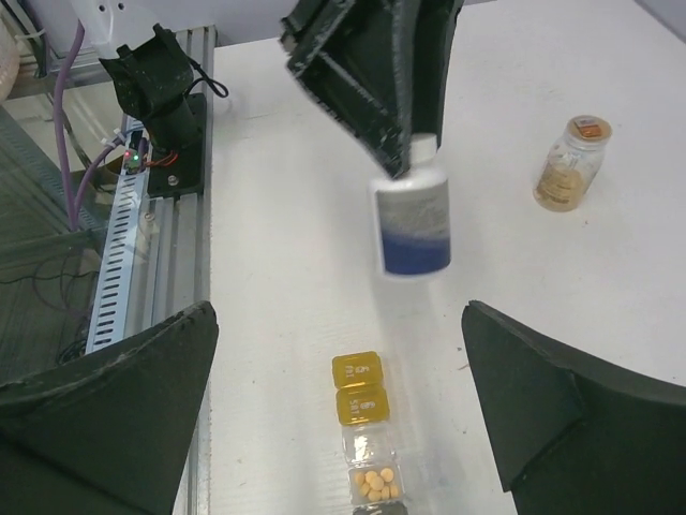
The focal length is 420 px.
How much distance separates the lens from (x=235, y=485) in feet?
1.095

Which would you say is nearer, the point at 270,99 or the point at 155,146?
the point at 155,146

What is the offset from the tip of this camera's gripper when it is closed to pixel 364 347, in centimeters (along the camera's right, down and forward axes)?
(2.0, 6.3, 24.1)

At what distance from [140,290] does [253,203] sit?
6.24 inches

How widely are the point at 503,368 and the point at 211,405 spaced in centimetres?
32.2

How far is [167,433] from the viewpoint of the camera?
10.8cm

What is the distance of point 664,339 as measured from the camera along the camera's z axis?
0.371 m

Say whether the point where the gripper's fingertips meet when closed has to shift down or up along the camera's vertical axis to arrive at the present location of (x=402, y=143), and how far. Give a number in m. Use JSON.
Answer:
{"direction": "up", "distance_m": 0.082}

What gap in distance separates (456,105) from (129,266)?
0.466m

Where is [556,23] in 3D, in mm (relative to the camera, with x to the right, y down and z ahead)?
(344, -385, 669)

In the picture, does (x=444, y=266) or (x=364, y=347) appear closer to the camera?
(x=444, y=266)

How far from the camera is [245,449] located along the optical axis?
1.144ft

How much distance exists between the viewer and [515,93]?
57.5 centimetres

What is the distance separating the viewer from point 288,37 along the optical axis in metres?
0.219

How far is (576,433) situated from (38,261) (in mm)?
1307

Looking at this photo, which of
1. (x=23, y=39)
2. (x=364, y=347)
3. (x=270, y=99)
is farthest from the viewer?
(x=23, y=39)

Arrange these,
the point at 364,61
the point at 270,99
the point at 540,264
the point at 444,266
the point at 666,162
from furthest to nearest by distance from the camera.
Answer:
the point at 270,99, the point at 666,162, the point at 540,264, the point at 444,266, the point at 364,61

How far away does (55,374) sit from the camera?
3.24 inches

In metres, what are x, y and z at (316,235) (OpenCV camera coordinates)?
(-0.031, -0.028, 0.467)

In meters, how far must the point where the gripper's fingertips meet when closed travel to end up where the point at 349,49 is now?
0.144

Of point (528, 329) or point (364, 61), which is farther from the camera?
point (364, 61)

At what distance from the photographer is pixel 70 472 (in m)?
0.070

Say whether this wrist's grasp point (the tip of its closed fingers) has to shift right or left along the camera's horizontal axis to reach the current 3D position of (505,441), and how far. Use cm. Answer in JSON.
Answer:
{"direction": "right", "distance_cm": 4.5}

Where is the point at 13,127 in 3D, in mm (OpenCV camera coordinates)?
(-603, -243, 752)

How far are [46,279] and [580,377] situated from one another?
4.303 ft

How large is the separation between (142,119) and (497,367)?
1.704 feet

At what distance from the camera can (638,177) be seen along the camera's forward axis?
1.564 ft
